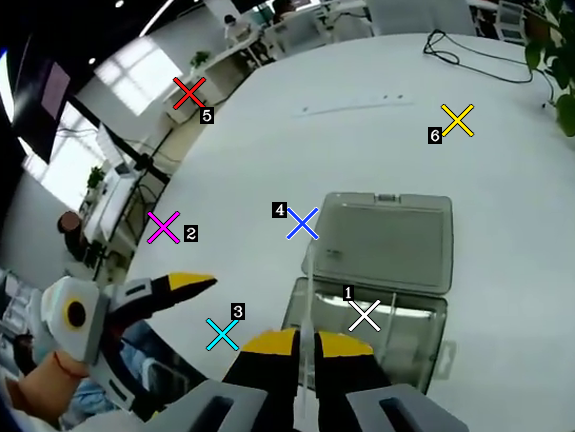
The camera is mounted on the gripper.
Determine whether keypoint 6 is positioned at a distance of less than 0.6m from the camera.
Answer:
Yes.
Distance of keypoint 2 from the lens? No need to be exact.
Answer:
0.56m.
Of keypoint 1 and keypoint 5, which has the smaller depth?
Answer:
Keypoint 1.
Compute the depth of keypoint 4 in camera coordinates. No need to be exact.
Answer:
0.33m.
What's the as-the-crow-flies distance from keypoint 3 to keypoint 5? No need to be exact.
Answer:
5.07m.
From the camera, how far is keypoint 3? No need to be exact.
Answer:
0.30m.
